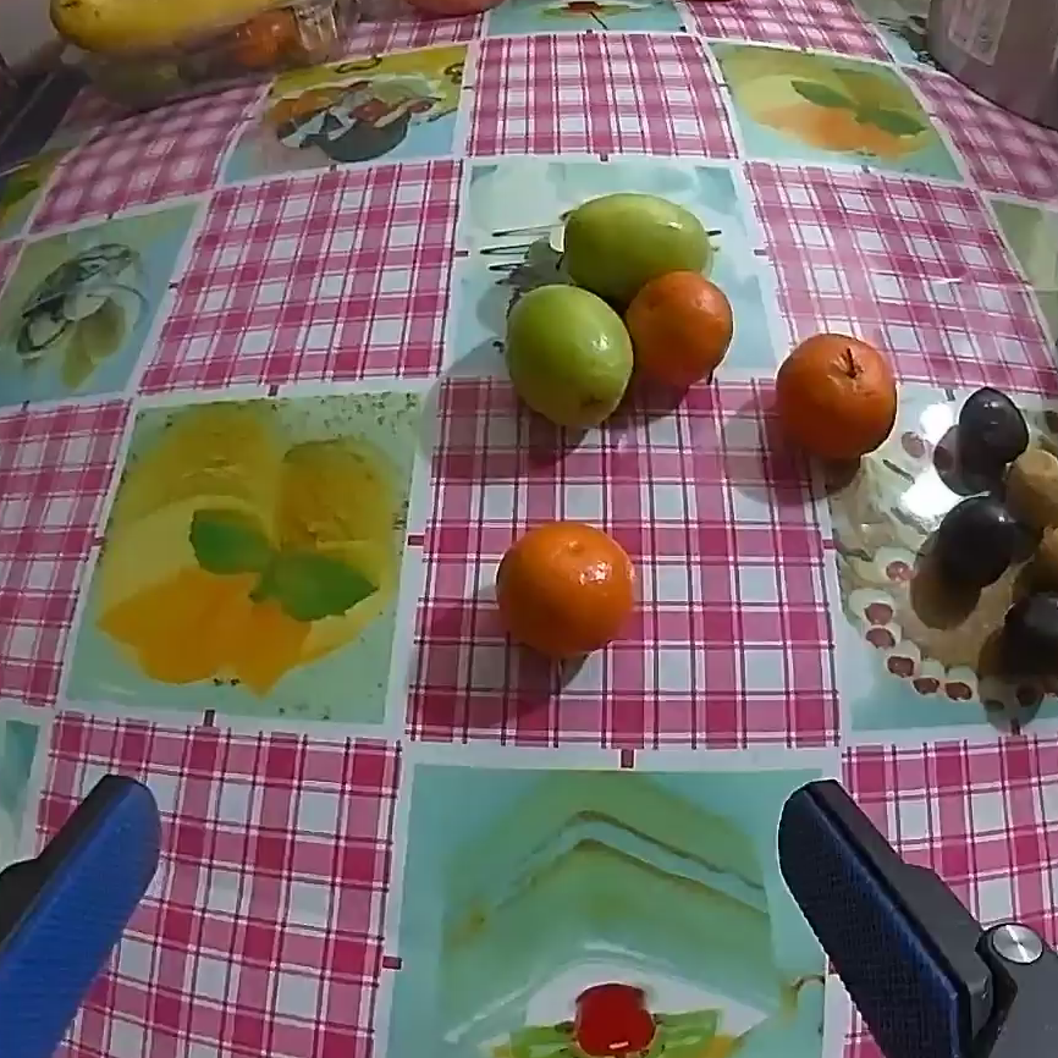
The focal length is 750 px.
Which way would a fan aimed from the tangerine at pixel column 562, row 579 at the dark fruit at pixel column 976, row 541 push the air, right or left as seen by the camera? right
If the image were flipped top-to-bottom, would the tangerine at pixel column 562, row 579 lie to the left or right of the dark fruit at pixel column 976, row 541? left
